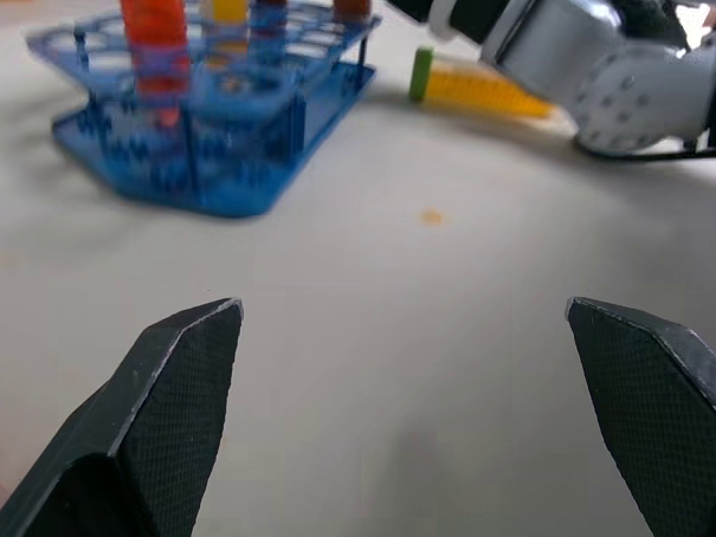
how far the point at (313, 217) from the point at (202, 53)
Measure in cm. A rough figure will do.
10
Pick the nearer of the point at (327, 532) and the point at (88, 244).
point at (327, 532)
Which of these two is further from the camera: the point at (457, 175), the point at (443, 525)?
point at (457, 175)
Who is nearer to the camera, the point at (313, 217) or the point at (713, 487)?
point at (713, 487)
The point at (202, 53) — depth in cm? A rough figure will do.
22
